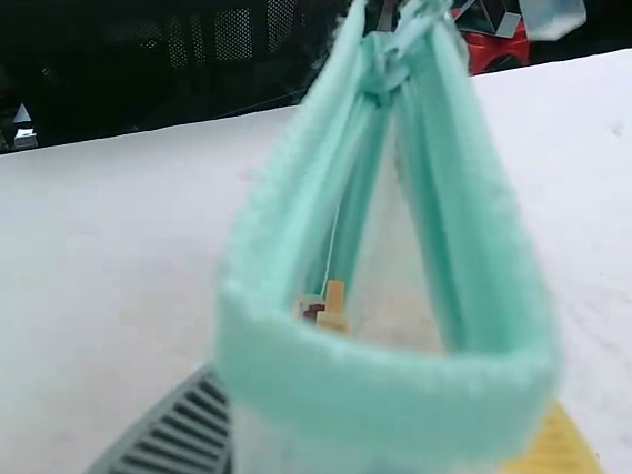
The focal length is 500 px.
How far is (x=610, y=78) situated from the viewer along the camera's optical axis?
23.16 inches

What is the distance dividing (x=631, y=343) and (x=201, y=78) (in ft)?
1.796

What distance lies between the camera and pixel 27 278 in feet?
1.123

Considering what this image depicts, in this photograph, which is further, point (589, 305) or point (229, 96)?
point (229, 96)

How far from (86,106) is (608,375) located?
62.8 cm

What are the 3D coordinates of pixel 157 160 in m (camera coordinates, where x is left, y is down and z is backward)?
(0.142, -0.069, -0.450)

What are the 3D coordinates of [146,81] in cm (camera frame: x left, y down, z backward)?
(21.2, -19.4, -62.7)

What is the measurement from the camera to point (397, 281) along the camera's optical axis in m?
0.329

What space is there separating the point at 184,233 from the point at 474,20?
1444 mm

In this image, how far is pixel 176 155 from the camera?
0.456m

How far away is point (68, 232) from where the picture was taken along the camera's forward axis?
0.377 metres

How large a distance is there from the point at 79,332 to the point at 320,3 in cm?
47.6

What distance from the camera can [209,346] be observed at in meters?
0.301

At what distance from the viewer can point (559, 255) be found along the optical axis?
36.3cm

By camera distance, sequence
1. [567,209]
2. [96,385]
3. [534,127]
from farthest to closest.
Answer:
[534,127], [567,209], [96,385]

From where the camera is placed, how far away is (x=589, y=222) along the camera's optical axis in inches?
15.38

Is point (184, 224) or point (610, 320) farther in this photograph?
point (184, 224)

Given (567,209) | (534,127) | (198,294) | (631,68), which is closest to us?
(198,294)

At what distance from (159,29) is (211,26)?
0.060m

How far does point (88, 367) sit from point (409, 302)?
19.7cm

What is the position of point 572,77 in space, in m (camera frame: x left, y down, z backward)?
(-0.301, -0.187, -0.590)

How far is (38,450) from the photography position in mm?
254

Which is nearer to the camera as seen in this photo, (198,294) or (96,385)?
(96,385)
